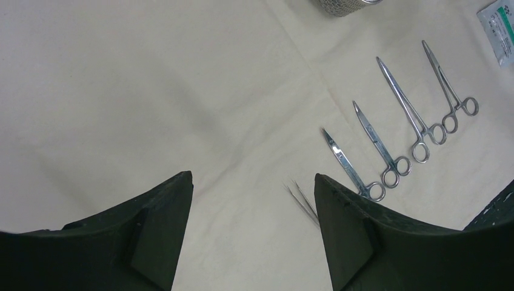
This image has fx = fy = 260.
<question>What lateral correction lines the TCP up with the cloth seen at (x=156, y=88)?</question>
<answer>4.2 inches to the left.</answer>
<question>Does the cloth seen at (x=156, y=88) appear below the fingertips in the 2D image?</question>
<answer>No.</answer>
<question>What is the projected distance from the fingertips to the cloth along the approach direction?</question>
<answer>Around 5.9 inches.</answer>
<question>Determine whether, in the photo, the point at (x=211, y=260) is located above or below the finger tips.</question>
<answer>Below.</answer>
